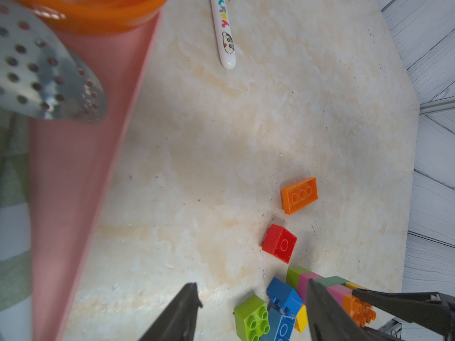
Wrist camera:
In the wrist camera, up or down from the end effector centerline, how far is the perforated metal ladle at pixel (28,75)? [meters] Reply in plain English.
Go 0.089 m up.
How much approach distance remains between the fingertips and the lime square plastic brick at pixel (251,313)? [meters] Reply in plain English.
Roughly 0.057 m.
Measure the sideways offset of the lime square plastic brick at pixel (251,313) from the jaws. [meters] Reply in plain English.
Around 0.004 m right.
How long is a straight line from the fingertips to the orange top brick at pixel (299,194)? [meters] Reply in plain English.
Estimated at 0.172 m.
Say whether the arm needs to shift left or right to align with the perforated metal ladle at pixel (28,75). Reply in plain English.
left
